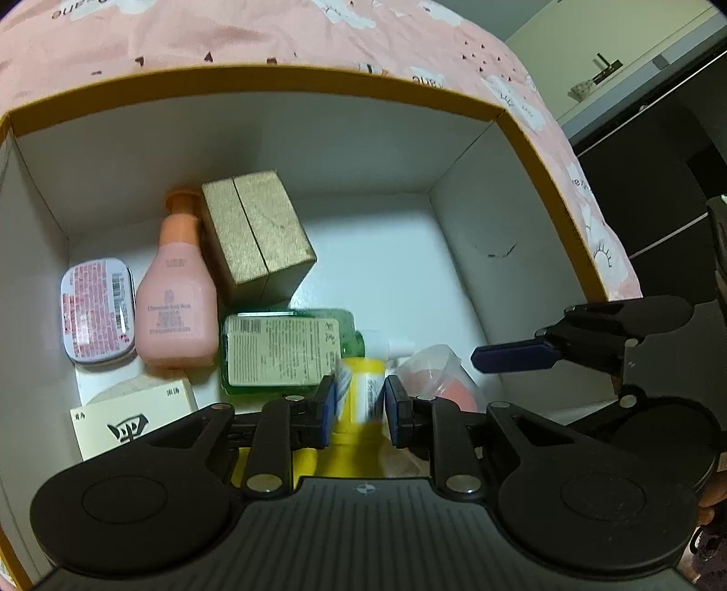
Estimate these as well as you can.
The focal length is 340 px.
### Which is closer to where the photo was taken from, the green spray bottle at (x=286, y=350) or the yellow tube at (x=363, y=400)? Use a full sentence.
Comparing the green spray bottle at (x=286, y=350) with the yellow tube at (x=363, y=400), the nearer to the camera is the yellow tube.

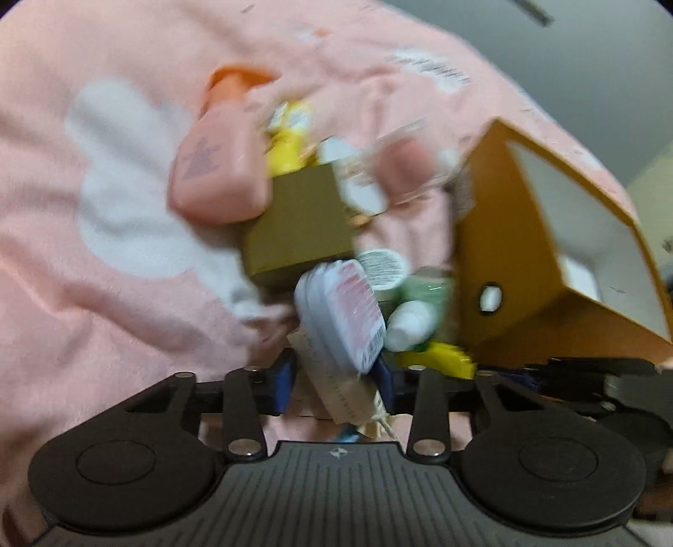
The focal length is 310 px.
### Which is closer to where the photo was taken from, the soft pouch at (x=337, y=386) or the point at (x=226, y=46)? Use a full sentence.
Comparing the soft pouch at (x=337, y=386) with the point at (x=226, y=46), the nearer to the camera is the soft pouch at (x=337, y=386).

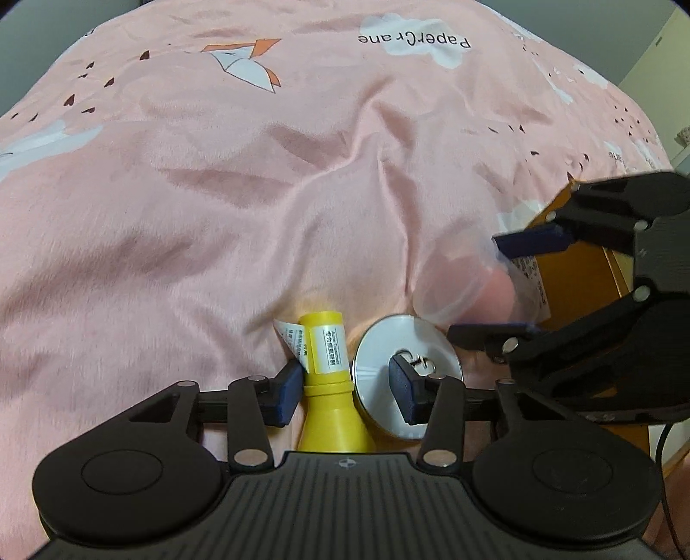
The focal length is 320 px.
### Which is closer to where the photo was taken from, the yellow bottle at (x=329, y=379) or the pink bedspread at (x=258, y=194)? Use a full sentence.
Comparing the yellow bottle at (x=329, y=379) with the pink bedspread at (x=258, y=194), the nearer to the camera is the yellow bottle.

